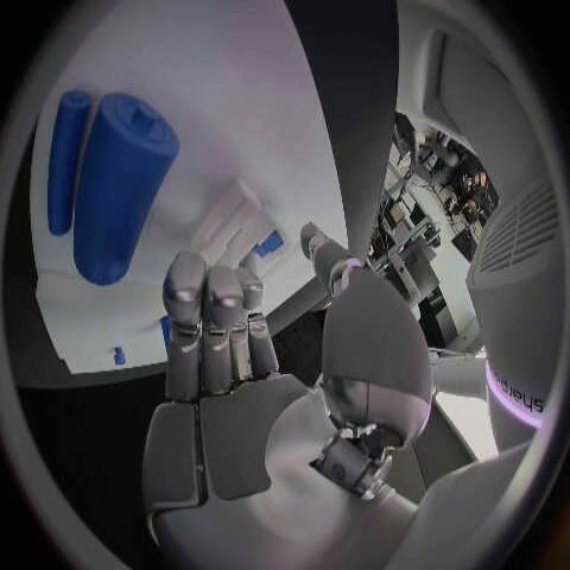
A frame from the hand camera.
(1) What is the distance between the surface at (214, 181) and the surface at (246, 177), measured point to point?
Solution: 22 millimeters
(2) Looking at this photo, what's the depth of the surface at (214, 181)?
Solution: 87 millimeters
(3) Camera distance of the surface at (293, 151)?
Solution: 98 millimeters
(4) Would you say the surface at (377, 119) lies more than 200 millimeters from where the camera is? Yes or no?
Solution: No
(5) Estimate how far from the lens the surface at (246, 177) is.
Solution: 97 millimeters
(6) Which of the surface at (397, 223) and the surface at (159, 173) is the camera farther from?
Solution: The surface at (397, 223)
